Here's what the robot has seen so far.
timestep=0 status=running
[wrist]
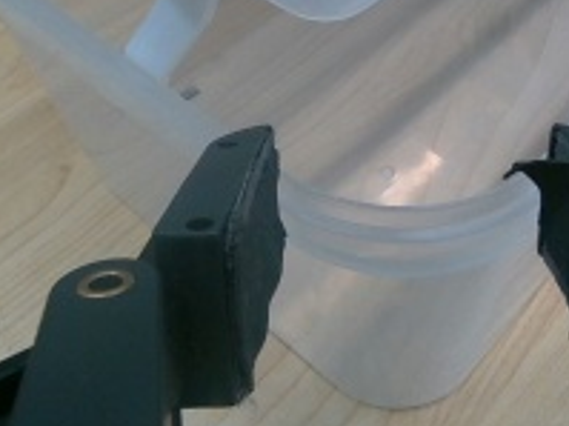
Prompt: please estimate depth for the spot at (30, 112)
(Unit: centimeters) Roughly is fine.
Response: 28 centimetres

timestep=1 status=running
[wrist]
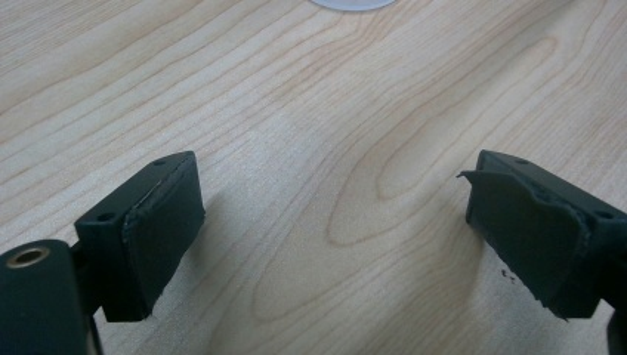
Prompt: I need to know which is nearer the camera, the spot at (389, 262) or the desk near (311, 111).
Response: The spot at (389, 262)

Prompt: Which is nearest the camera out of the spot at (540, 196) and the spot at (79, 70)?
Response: The spot at (540, 196)

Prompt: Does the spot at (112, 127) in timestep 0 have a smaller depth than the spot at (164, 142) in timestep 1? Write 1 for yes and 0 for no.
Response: 0

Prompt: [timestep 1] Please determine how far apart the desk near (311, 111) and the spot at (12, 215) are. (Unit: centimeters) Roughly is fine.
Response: 10 centimetres

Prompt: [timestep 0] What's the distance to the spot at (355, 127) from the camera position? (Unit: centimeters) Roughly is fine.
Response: 25 centimetres

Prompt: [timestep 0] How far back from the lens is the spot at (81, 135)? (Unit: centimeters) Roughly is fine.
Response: 24 centimetres

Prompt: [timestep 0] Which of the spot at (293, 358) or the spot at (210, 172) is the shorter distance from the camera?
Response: The spot at (210, 172)

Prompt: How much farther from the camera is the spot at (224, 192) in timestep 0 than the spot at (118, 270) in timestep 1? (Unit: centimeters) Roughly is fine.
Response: 3 centimetres

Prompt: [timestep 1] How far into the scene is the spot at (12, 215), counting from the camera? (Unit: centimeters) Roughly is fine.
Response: 10 centimetres

